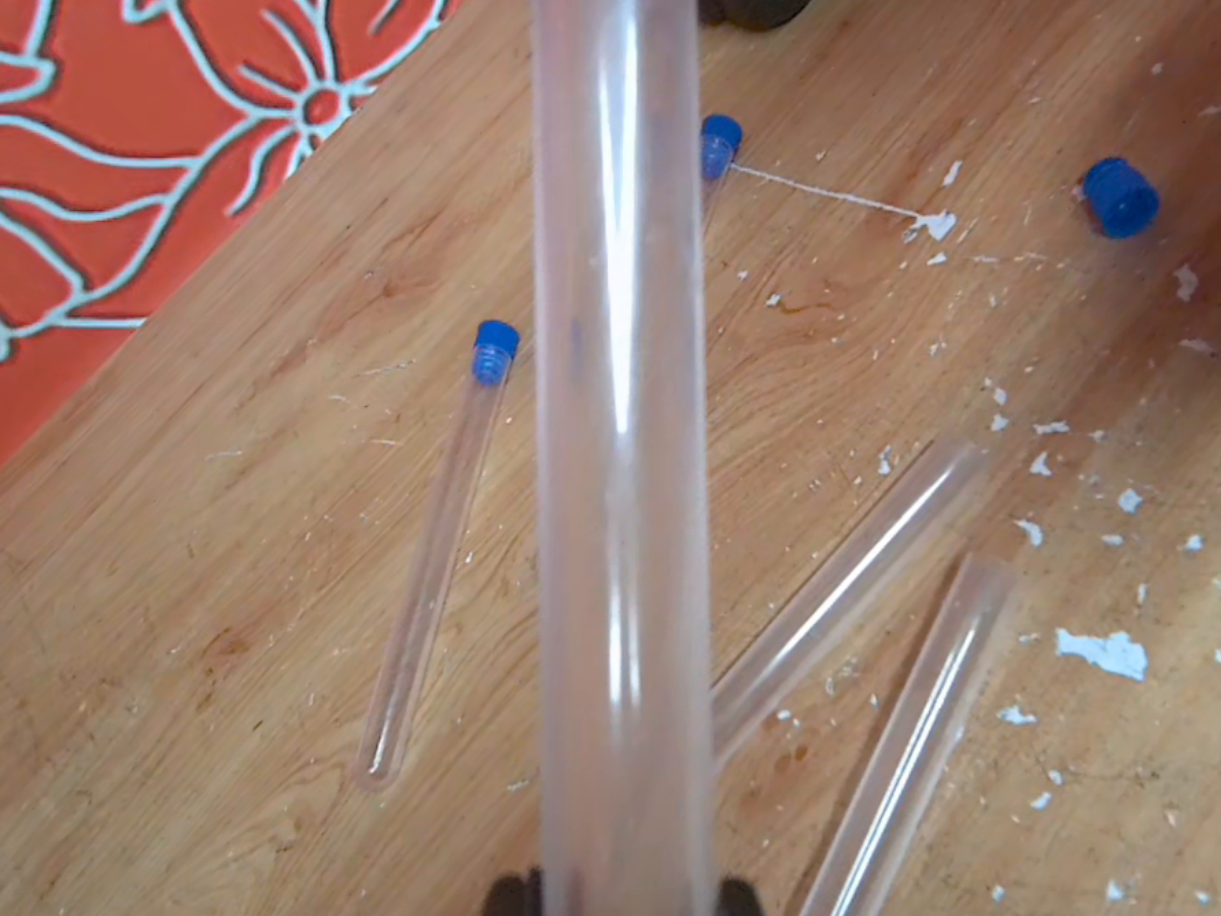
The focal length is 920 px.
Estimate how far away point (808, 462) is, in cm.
27.7
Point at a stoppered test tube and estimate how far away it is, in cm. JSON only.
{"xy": [498, 342], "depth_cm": 35.4}
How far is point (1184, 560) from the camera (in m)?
0.217
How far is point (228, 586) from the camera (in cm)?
36.8
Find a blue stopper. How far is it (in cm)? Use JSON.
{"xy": [1120, 192], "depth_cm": 26.1}
